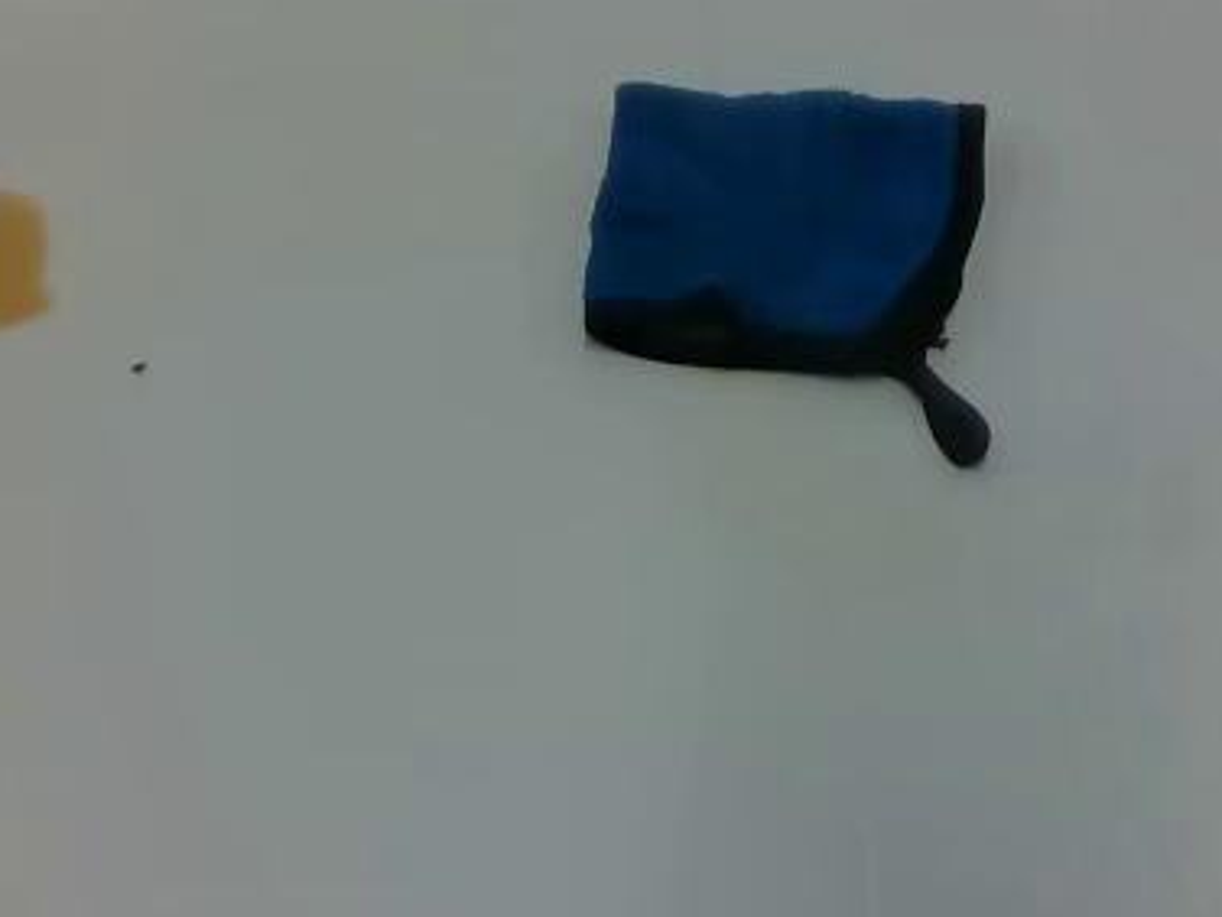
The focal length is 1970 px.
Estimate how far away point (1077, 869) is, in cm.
50.7
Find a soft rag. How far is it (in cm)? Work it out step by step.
Location: (784, 225)
Edge pixels: (590, 249), (959, 284)
Span in the image = √((959 − 590)² + (284 − 249)²) = 371 px
True span ≈ 11.2 cm
Distance = focal length × true span / span in the image = 1970 × 11.2 / 371 = 59.5 cm
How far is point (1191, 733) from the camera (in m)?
0.528
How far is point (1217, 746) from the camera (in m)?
0.526
